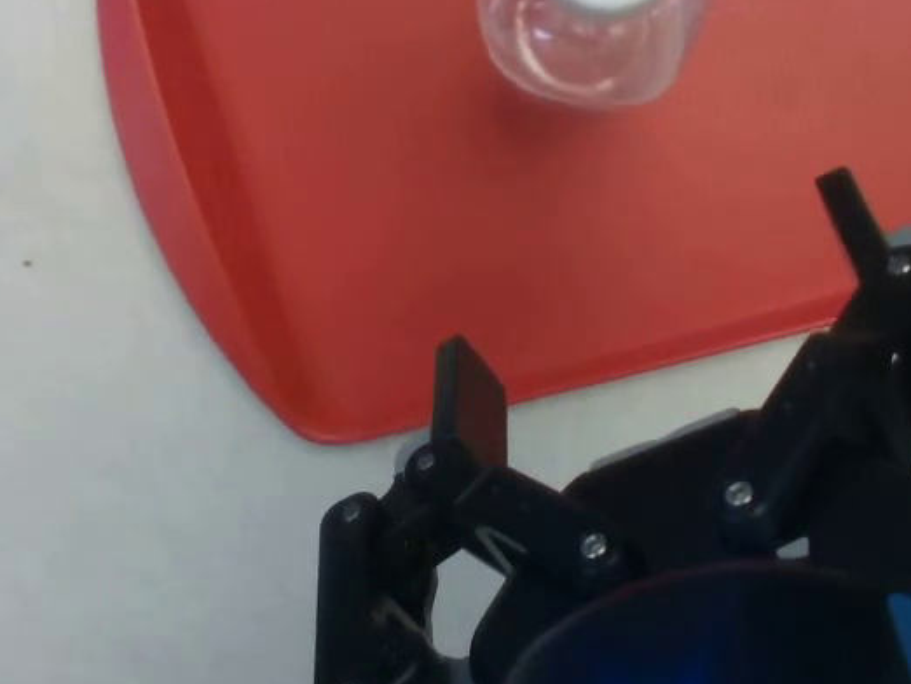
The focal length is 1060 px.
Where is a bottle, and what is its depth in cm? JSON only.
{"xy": [580, 49], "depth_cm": 26.5}
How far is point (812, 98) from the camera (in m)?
0.439
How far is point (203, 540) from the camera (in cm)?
50.7
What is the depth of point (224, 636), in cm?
52.1
